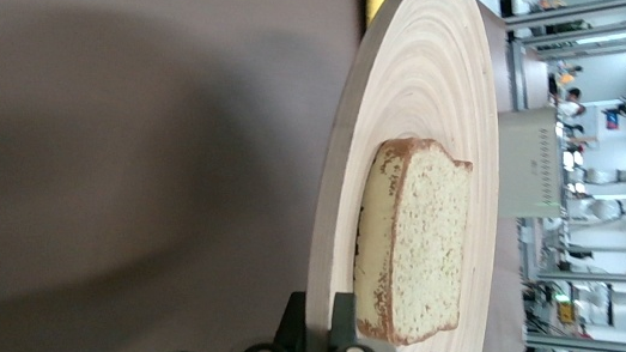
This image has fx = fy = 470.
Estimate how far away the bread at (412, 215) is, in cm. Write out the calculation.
Real size ≈ 9.8 cm
Edge pixels: (401, 345), (420, 139)
Apparent size = √((420 - 401)² + (345 - 139)²) = 207 px
Depth = focal length · real size / apparent size = 470 · 9.8 / 207 = 22.3 cm
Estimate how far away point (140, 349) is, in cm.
23.2
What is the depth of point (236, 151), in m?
0.307
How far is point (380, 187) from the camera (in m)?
0.214
